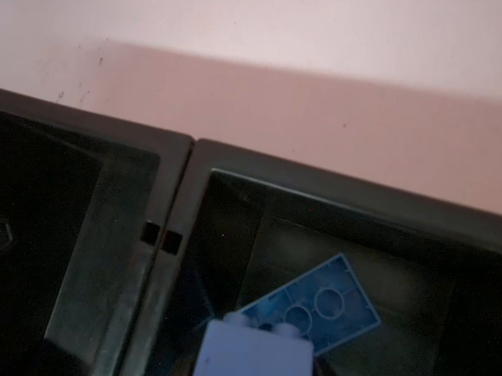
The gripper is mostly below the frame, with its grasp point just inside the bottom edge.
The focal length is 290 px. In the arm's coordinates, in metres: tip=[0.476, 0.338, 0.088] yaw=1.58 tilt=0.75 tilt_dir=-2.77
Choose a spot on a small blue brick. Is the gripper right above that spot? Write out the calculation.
Small blue brick: at (253, 368)
Where the gripper would land: (248, 374)
Offset right in the image ≈ 0.007 m
Offset up in the image ≈ 0.006 m
Image right, in the arm's axes = (cos(yaw), sin(yaw)) = (cos(1.58), sin(1.58)) = (-0.009, 1.000)
Image up, in the arm's axes = (-sin(yaw), cos(yaw)) = (-1.000, -0.009)
Move = offset right · image right + offset up · image up = 0.007 · (-0.009, 1.000) + 0.006 · (-1.000, -0.009) = (-0.006, 0.007) m
Target = tip + move = (0.476, 0.338) + (-0.006, 0.007) = (0.470, 0.345) m
Distance to move = √((-0.006)² + 0.007²) = 0.009 m
Lined up (within 0.02 m)? 0.009 < 0.02, so yes
